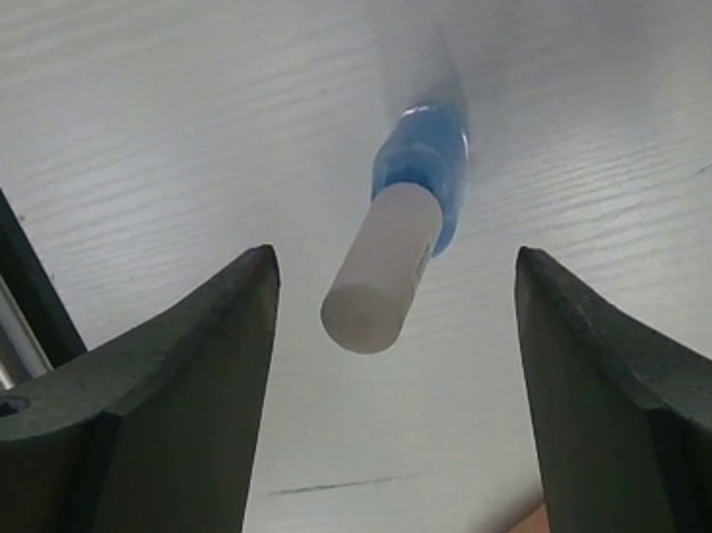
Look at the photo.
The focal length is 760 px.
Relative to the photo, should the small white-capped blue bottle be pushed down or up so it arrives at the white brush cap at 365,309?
down

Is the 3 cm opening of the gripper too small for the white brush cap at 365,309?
Nope.

